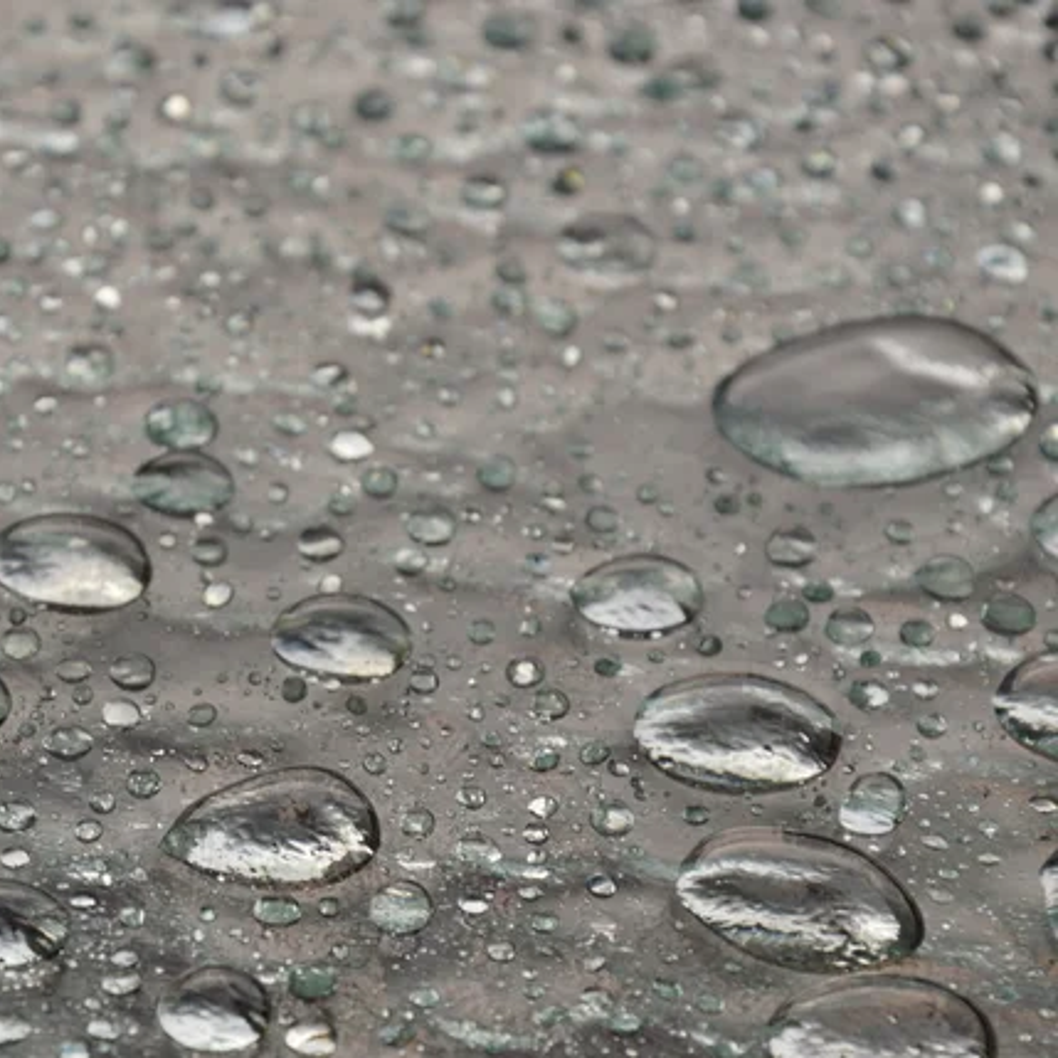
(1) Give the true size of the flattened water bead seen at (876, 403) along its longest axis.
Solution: Approx. 0.011 m.
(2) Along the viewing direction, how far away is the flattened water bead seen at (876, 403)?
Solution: Approx. 0.102 m.
